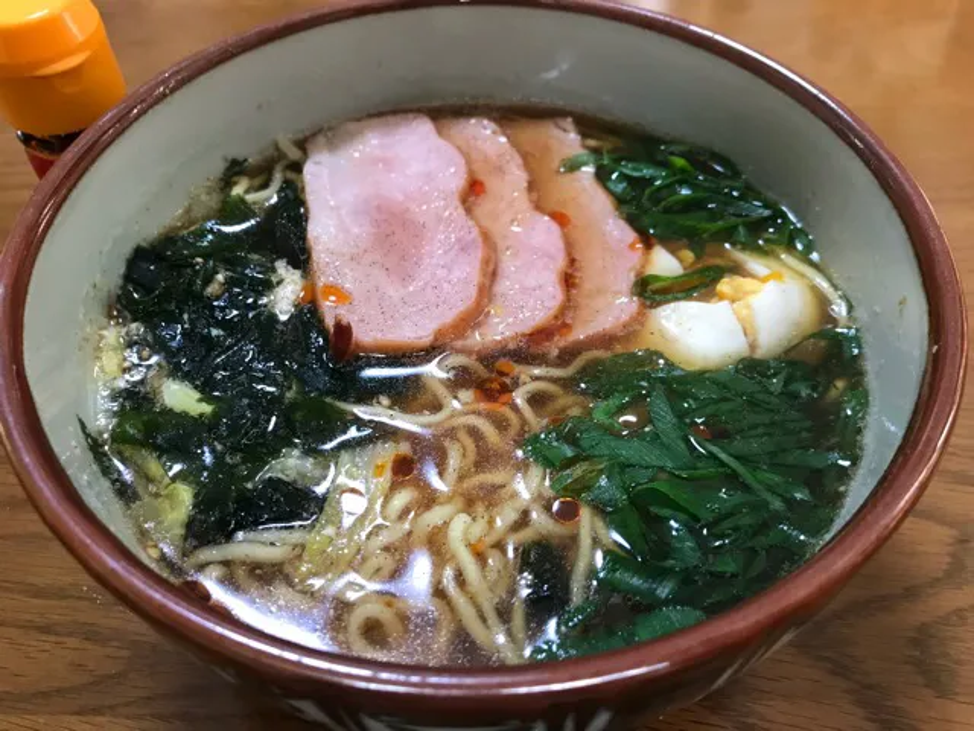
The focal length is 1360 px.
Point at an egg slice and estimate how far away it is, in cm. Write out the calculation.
Location: (696, 334)
Opposite edges: (642, 328), (748, 343)
Apparent span = √((748 - 642)² + (343 - 328)²) = 107 px
Real span ≈ 2.2 cm
Distance from the camera = focal length × real span / apparent span = 1360 × 2.2 / 107 = 28.0 cm
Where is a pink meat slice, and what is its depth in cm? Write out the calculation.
Location: (393, 233)
Opposite edges: (362, 121), (420, 349)
Apparent span = √((420 - 362)² + (349 - 121)²) = 235 px
Real span ≈ 5.1 cm
Distance from the camera = focal length × real span / apparent span = 1360 × 5.1 / 235 = 29.5 cm
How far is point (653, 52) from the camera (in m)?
0.305
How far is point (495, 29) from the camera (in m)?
0.313
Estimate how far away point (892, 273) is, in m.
0.265
